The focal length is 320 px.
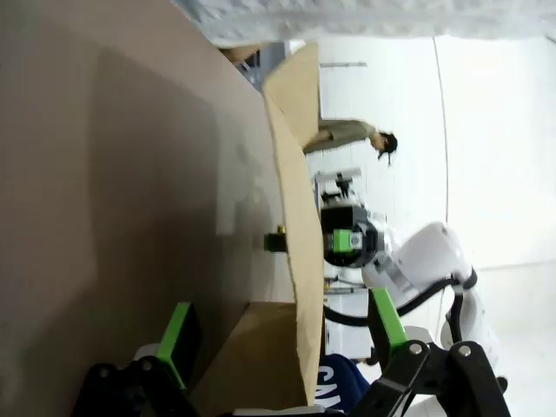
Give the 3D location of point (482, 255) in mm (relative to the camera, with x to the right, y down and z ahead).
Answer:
(2727, 575, 3597)

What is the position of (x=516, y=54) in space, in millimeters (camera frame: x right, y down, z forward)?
(3272, -2198, 3042)

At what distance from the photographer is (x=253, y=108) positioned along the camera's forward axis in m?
0.374

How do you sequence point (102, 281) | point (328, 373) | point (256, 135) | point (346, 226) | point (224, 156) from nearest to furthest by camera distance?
point (102, 281)
point (224, 156)
point (328, 373)
point (256, 135)
point (346, 226)

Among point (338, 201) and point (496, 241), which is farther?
point (496, 241)

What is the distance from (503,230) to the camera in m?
3.484

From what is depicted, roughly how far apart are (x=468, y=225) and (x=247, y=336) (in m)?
4.182

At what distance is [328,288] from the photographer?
9.067ft

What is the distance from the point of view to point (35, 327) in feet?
0.255

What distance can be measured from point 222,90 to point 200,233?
0.132m

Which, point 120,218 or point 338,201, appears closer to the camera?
point 120,218

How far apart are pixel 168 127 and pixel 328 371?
0.320 meters

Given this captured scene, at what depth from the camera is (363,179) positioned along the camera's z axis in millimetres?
3871

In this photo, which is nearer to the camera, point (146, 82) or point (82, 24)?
point (82, 24)

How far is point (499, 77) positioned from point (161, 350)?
4.688 meters

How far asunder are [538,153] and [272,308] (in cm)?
466.0

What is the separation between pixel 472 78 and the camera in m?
3.309

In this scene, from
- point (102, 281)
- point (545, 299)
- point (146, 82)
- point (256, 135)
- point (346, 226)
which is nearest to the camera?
point (102, 281)

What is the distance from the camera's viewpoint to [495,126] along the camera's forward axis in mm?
3338

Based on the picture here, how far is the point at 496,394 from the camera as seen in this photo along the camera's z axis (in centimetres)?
6.7

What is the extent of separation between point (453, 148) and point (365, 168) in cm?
121.3

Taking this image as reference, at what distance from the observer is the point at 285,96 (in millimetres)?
125

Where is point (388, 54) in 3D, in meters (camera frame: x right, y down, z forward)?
(1.386, -2.023, 3.490)
